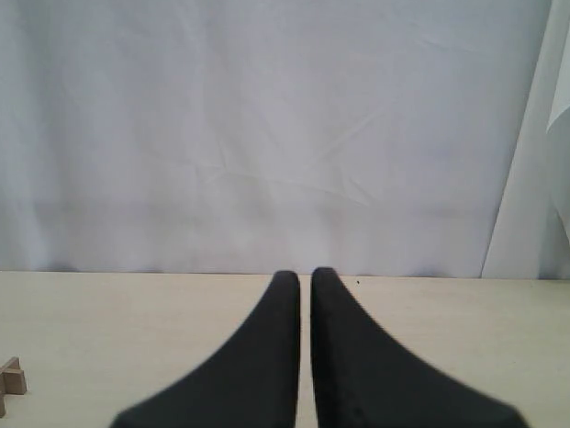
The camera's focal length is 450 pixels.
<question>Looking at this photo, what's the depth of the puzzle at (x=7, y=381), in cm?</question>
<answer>46.5 cm</answer>
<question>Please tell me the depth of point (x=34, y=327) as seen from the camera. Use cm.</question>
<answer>59.1 cm</answer>
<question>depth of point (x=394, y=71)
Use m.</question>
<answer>0.632 m</answer>
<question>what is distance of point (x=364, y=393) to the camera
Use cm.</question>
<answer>6.1 cm</answer>
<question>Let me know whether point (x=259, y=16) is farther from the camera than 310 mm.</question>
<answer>yes</answer>
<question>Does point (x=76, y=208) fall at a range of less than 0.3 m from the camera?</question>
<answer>no</answer>
